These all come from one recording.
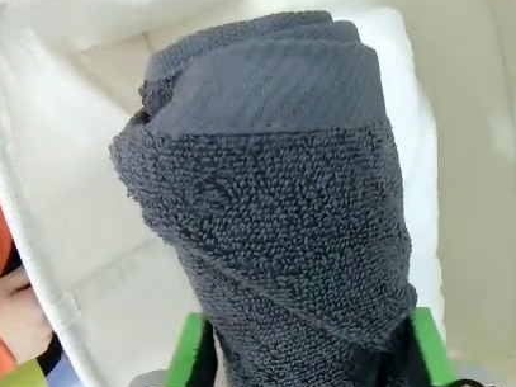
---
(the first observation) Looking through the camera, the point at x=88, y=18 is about 19 centimetres away.
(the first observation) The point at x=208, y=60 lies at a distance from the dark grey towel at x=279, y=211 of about 4 centimetres.
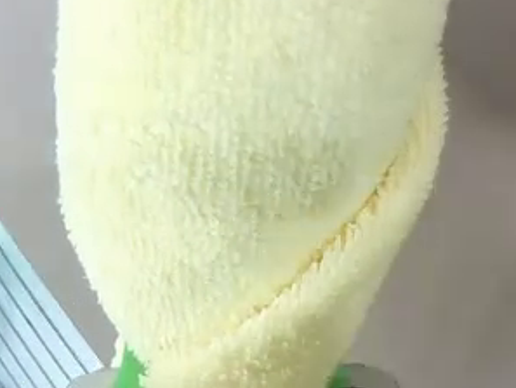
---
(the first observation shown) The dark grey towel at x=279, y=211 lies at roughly 10 centimetres from the camera.
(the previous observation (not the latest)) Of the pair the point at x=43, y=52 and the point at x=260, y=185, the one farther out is the point at x=43, y=52.
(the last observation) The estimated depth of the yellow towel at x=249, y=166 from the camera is 9 centimetres.
